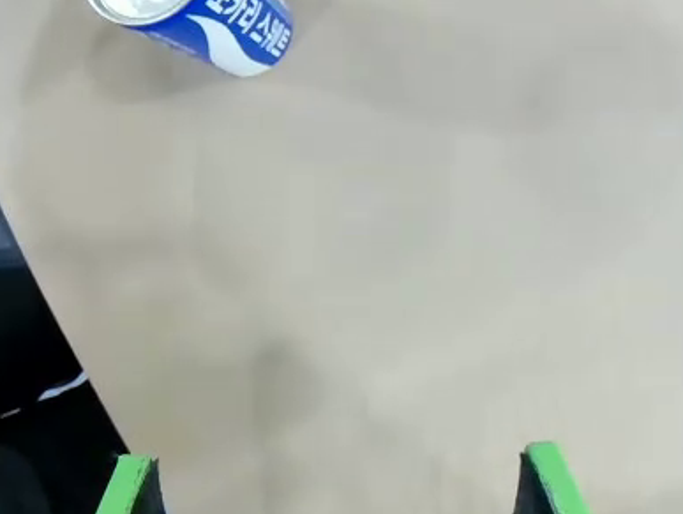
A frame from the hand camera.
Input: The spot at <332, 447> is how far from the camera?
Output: 35.5 centimetres
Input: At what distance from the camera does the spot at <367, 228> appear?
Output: 33.8 centimetres
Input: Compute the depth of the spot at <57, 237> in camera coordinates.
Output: 36.5 centimetres
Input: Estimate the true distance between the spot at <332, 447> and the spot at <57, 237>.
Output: 20.8 centimetres
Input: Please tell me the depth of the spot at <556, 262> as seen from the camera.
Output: 32.5 centimetres
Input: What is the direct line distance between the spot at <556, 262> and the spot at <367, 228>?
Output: 10.2 centimetres
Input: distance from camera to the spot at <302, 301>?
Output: 34.7 centimetres
